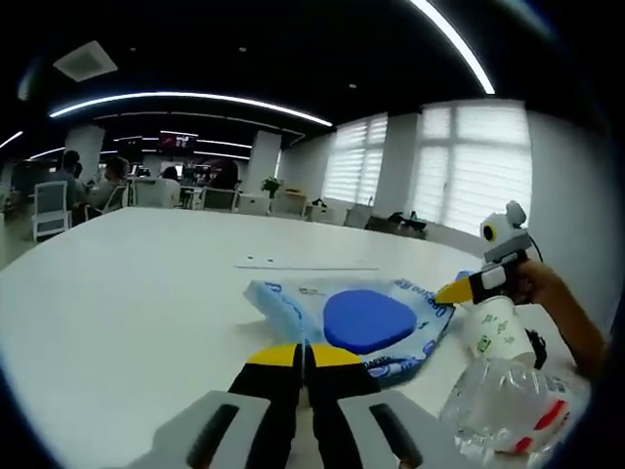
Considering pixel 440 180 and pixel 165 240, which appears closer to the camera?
pixel 165 240

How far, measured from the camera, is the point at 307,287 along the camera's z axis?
0.205 metres

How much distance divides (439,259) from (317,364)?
2.641ft

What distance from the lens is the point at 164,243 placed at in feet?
1.025

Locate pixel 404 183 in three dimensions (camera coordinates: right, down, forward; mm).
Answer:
(1328, -888, 2564)

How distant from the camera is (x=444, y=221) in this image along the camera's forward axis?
2.041 meters

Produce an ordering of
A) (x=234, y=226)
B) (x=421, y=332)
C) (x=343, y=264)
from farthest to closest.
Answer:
(x=234, y=226) > (x=343, y=264) > (x=421, y=332)

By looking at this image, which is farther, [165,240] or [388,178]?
[388,178]

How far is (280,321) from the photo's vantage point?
0.462 ft

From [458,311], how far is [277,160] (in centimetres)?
547.2

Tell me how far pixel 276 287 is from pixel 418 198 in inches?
107.21

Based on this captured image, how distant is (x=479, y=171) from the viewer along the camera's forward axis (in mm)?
1608

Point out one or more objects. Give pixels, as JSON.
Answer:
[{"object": "white table", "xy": [127, 292]}, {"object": "crumpled clear bag", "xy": [514, 401]}, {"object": "white paper cup", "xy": [495, 329]}]

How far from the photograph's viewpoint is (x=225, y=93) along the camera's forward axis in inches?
117.80

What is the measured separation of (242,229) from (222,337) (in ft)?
1.440

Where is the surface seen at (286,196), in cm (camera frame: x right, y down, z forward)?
(-31.7, -70.1, 282.9)

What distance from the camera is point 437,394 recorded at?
0.109 m

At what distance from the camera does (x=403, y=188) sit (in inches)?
101.50
